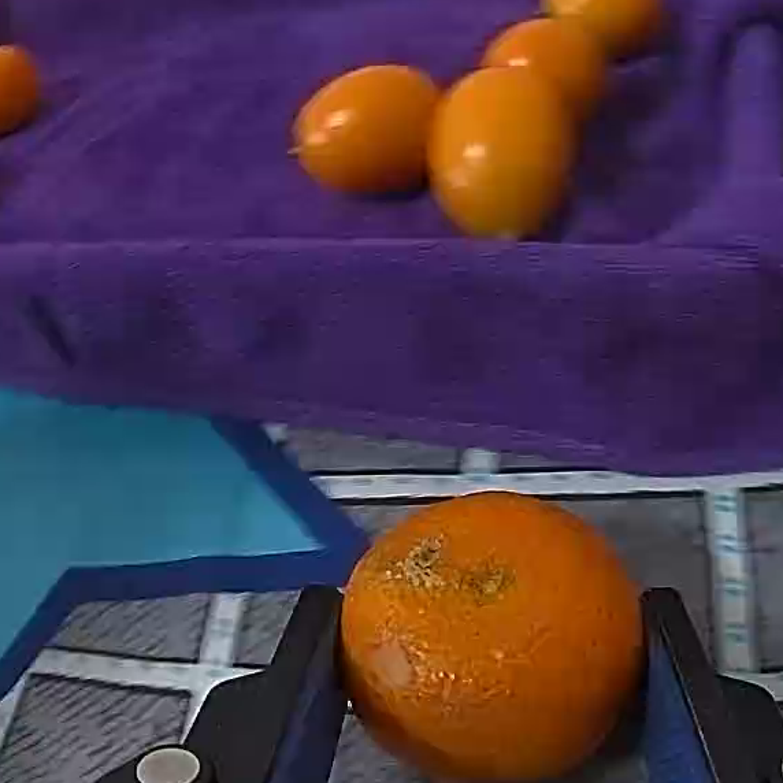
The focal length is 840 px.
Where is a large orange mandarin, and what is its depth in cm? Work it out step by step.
Position in the image: (492, 615)
Opposite edges: (341, 637), (642, 637)
Size in pixels = 642 − 341 = 301 px
Physical size ≈ 3.8 cm
Distance = focal length × physical size / size in pixels = 840 × 3.8 / 301 = 10.6 cm
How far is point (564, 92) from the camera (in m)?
0.191
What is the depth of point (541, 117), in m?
0.172
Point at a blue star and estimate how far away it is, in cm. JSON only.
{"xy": [21, 511], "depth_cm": 15.8}
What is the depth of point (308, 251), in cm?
13.9
